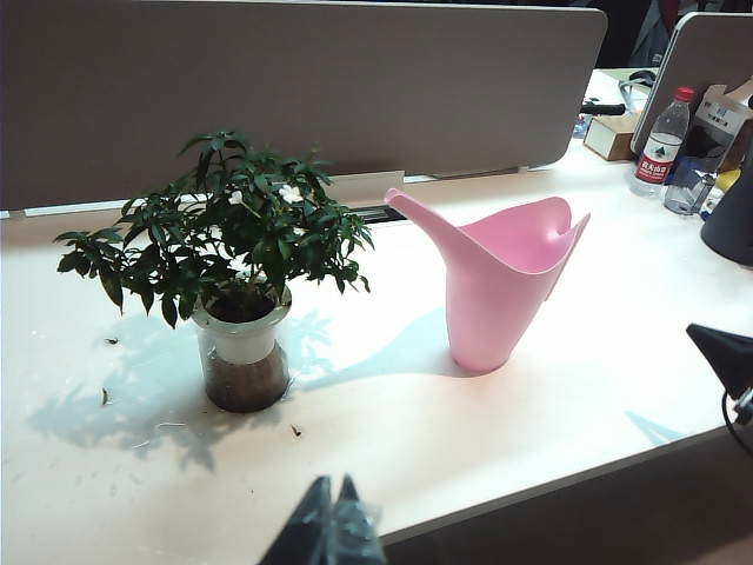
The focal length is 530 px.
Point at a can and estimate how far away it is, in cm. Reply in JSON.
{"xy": [499, 288], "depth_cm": 59.8}
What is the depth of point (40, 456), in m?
0.57
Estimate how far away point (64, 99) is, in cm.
81.9
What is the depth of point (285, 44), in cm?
87.3
